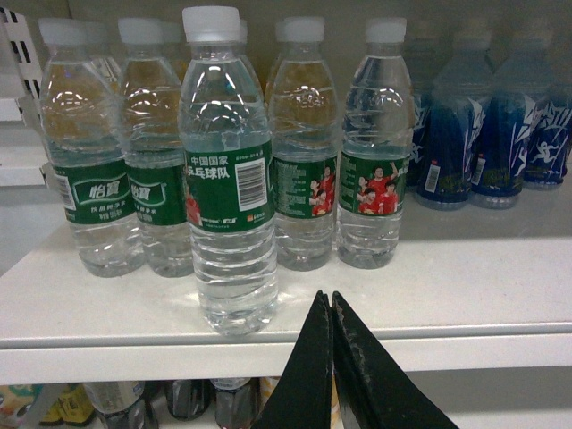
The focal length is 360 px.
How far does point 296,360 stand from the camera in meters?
0.071

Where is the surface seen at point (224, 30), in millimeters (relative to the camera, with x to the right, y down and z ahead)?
(-38, -107, 197)

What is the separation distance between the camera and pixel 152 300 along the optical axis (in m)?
0.323

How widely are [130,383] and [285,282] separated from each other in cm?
25.4

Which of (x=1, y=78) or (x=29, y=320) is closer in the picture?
(x=29, y=320)

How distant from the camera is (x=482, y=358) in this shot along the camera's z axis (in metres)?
0.295

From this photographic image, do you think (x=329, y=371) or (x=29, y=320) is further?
(x=29, y=320)

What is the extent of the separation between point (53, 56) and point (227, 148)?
0.184m

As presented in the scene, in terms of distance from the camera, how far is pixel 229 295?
0.264 metres

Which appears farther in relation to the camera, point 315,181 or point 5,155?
point 5,155

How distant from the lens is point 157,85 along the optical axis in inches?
11.10

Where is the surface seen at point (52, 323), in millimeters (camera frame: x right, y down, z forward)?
(-203, 85, 299)

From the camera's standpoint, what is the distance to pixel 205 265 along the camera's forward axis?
0.838 feet

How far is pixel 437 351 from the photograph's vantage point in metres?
0.292

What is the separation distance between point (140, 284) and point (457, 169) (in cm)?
39.8

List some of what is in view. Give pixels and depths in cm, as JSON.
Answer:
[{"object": "white shelf", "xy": [464, 295], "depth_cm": 33.0}]

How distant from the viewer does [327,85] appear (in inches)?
11.55

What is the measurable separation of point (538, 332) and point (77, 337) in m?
0.382
